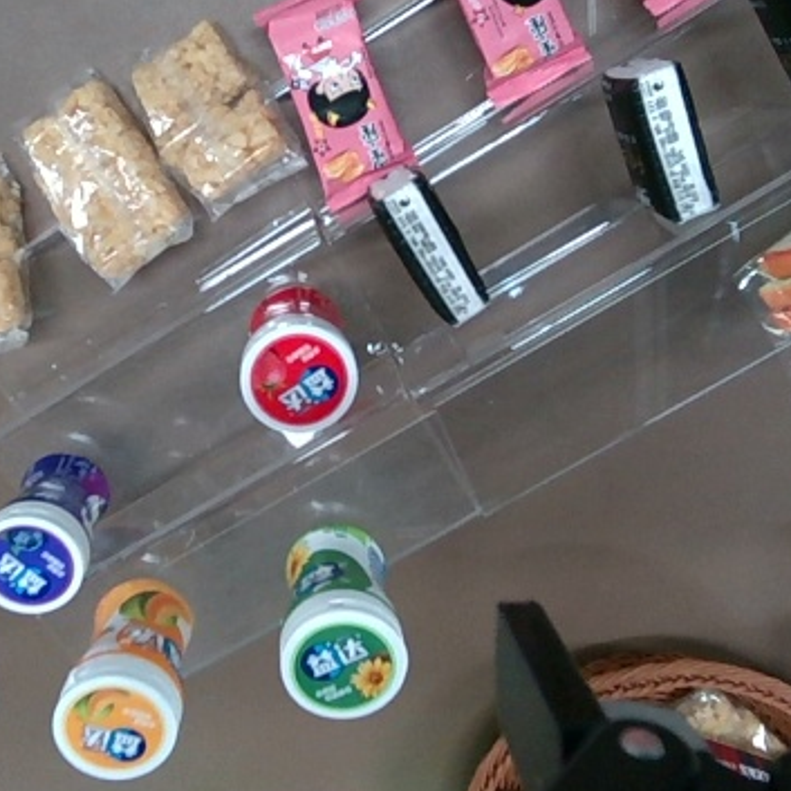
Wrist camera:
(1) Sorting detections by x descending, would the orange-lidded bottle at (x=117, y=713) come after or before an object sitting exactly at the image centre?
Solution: after
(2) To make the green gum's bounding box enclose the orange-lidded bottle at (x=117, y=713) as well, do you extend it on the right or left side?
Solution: left
